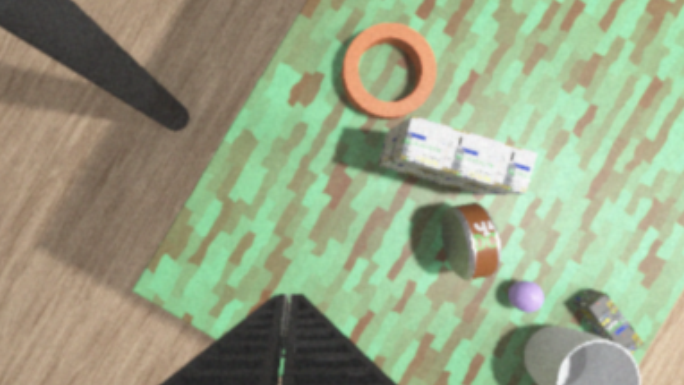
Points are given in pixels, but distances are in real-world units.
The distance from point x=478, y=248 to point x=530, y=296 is 11.5 cm.
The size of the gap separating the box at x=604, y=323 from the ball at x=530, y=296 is 5.2 cm.
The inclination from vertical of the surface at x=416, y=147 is 90°.
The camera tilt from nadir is 8°.
